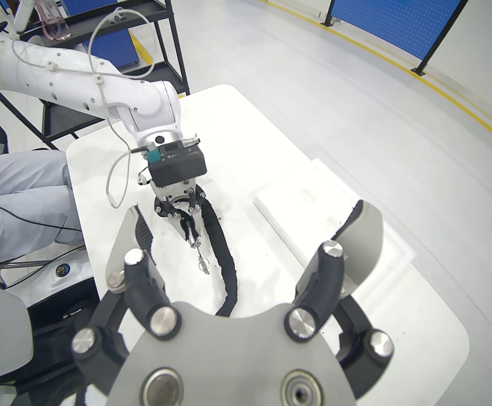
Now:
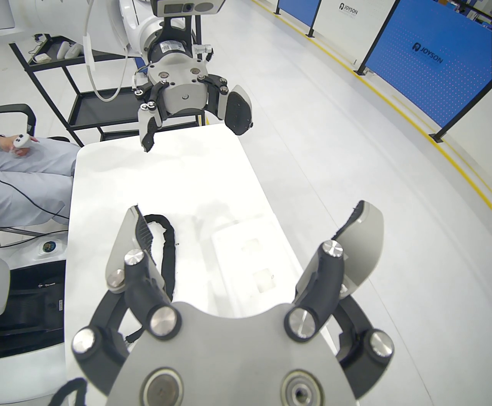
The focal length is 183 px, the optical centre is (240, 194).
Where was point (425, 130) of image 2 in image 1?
[406, 66]
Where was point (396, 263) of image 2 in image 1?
[416, 197]
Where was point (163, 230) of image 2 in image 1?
[196, 209]
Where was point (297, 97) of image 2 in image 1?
[274, 60]
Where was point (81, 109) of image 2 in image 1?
[52, 117]
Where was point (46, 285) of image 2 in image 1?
[71, 313]
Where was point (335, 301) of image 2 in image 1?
on the gripper
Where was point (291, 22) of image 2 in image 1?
out of view
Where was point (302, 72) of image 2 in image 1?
[270, 34]
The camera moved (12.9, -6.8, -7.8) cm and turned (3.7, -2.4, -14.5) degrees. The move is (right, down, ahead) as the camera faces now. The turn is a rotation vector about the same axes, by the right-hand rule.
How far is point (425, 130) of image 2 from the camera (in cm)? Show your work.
Match in image 1: (406, 66)
Lens distortion: too large to triangulate
Depth ≈ 201.9 cm
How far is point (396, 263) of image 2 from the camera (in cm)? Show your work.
Match in image 1: (416, 197)
Lens distortion: too large to triangulate
Depth ≈ 115.3 cm
